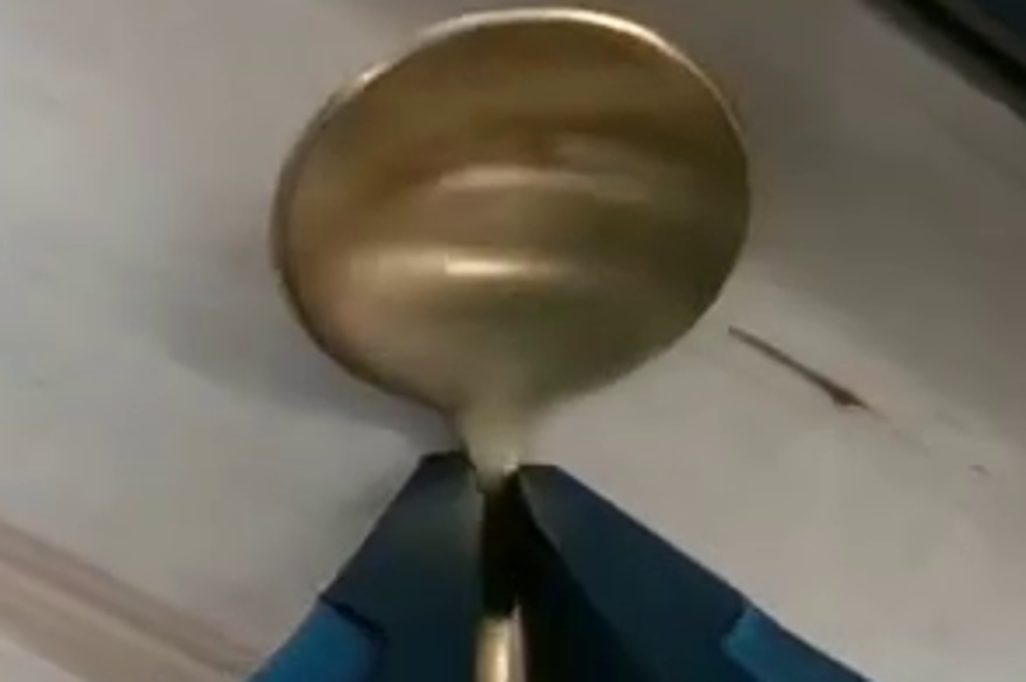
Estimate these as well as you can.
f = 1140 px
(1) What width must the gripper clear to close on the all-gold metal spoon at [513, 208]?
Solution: 4.1 cm
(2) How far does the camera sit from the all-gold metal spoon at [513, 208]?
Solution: 10.3 cm
